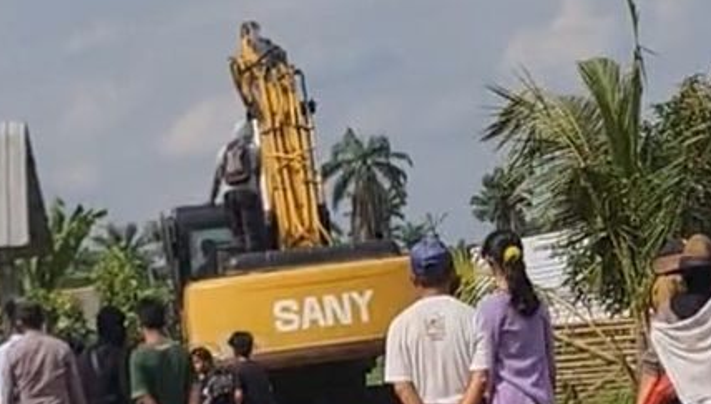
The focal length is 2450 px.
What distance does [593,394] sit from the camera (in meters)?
23.8

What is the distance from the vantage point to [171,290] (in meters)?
25.9

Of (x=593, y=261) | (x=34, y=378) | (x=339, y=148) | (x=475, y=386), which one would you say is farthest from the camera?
(x=339, y=148)

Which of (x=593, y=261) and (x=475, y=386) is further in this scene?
(x=593, y=261)

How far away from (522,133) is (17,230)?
5.91 meters

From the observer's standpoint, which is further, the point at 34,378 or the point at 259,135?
the point at 259,135

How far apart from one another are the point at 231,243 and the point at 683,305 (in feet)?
44.1

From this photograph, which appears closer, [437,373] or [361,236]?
[437,373]

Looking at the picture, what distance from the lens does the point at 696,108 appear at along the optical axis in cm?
2221

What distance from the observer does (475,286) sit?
2183 cm

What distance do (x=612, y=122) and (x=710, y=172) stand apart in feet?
5.18

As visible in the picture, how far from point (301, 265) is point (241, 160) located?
2.52 metres

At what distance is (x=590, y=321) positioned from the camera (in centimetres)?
2373

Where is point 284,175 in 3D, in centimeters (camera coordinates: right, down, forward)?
(-70, -26, 2433)

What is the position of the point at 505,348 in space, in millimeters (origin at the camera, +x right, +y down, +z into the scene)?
(734, 713, 11957)

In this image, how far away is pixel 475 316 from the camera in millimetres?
12022

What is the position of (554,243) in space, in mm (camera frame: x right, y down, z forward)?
(1750, 366, 21595)

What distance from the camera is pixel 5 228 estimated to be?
24481mm

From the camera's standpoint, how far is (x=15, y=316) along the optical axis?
17.0m

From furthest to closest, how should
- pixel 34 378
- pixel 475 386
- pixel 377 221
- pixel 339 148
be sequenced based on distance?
pixel 339 148, pixel 377 221, pixel 34 378, pixel 475 386

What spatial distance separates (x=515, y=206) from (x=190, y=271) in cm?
432

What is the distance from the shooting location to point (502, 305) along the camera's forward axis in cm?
1194

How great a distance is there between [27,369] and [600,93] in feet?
21.4
